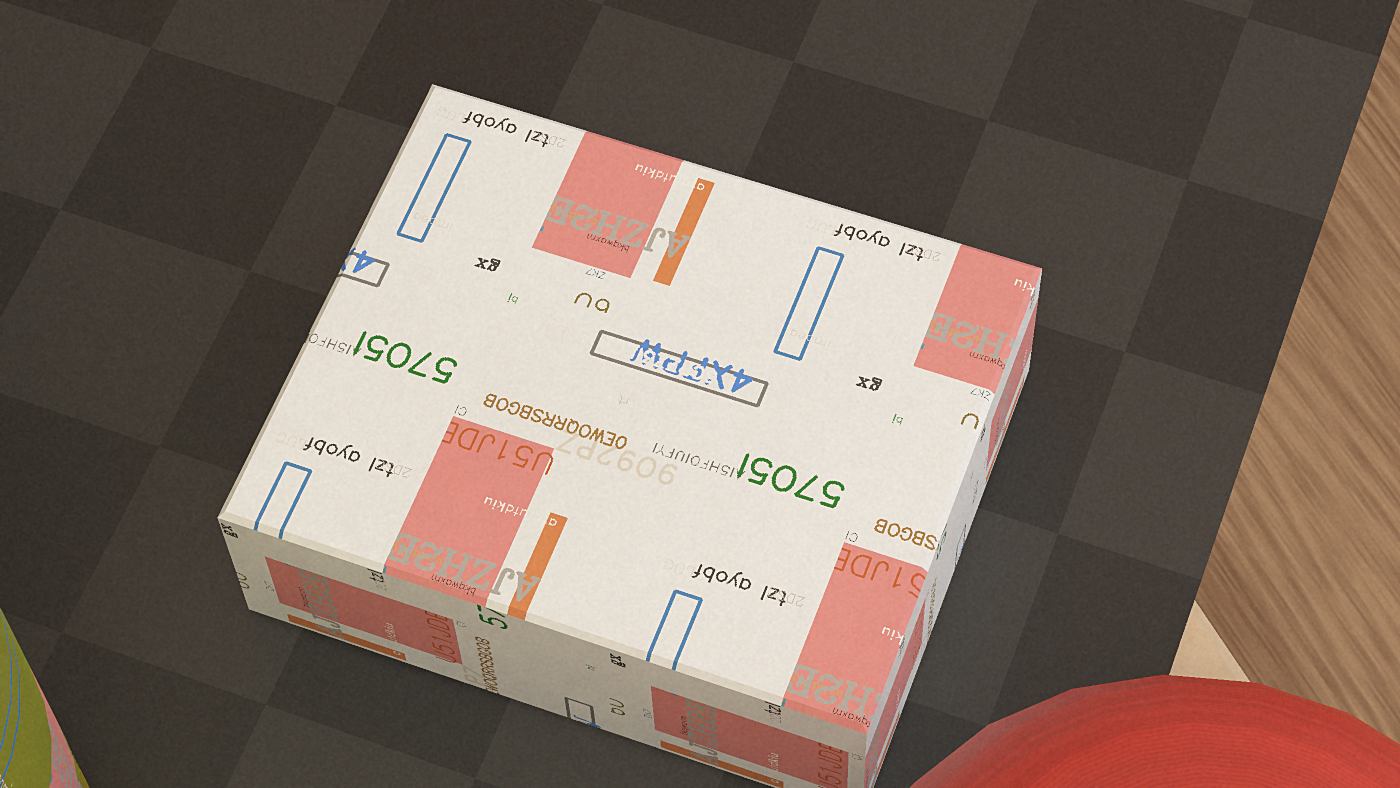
Prompt: Distance from camera: which is greater, point (736,495) or point (1188,691)?
a) point (1188,691) b) point (736,495)
Response: b

Prompt: what is distance of the box at pixel (637,443) to the camera
a) 189mm b) 402mm
Response: b

Prompt: Distance from point (1188,691) to the box at pixel (637,443)?
a) 189mm b) 39mm c) 86mm
Response: c

Prompt: Seen from the camera, which is farther off, point (1053,703) or point (640,249)?
a) point (1053,703) b) point (640,249)
Response: b

Prompt: How far is point (747,635) from point (640,249)?
a) 56mm b) 261mm c) 565mm d) 121mm
Response: a

Prompt: Tell me how much more distant point (248,193) is than point (747,635).
a) 65mm b) 138mm
Response: a

Prompt: For this image, determine the depth of point (85,207).
a) 699mm b) 454mm
Response: b

